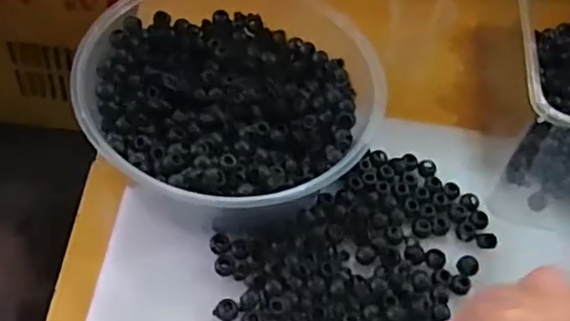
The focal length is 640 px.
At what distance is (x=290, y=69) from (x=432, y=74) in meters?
0.195

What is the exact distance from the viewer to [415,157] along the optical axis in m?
0.601

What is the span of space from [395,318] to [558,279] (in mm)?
126

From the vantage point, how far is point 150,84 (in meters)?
0.574

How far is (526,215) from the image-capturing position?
0.583 meters

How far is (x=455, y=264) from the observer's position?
1.792 ft

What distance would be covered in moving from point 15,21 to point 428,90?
73.1 centimetres

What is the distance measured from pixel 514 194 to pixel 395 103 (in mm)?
181

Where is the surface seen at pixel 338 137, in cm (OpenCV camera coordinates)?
(4.4, -2.1, 55.4)

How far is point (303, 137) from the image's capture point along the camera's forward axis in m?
0.575

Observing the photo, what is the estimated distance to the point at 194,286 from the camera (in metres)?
0.507

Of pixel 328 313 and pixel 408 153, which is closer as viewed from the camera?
pixel 328 313

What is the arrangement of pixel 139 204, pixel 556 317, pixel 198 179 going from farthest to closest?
1. pixel 139 204
2. pixel 198 179
3. pixel 556 317

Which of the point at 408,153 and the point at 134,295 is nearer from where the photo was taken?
the point at 134,295

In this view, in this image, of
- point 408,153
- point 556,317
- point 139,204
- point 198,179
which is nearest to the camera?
point 556,317

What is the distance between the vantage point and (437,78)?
71.5 centimetres

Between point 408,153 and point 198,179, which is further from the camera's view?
point 408,153

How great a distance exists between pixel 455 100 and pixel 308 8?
0.194 metres

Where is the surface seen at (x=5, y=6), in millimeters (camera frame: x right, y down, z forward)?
(-476, -260, 1037)

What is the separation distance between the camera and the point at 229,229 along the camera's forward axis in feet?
1.756

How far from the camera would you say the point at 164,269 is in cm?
51.2

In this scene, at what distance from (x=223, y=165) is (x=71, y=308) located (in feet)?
0.531

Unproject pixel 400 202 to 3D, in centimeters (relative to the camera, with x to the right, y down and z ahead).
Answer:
(9.9, 3.5, 57.4)
